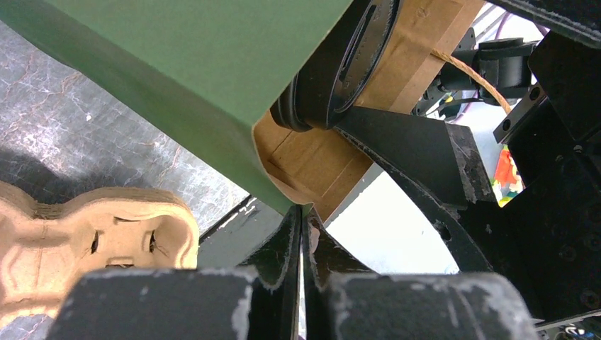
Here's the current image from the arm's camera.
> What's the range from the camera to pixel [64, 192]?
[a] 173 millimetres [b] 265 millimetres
[b] 265 millimetres
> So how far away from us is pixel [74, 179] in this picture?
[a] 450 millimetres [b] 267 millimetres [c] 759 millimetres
[b] 267 millimetres
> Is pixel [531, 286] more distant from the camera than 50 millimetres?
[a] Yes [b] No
[a] Yes
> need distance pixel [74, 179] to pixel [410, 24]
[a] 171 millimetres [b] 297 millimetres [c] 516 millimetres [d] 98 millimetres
[b] 297 millimetres
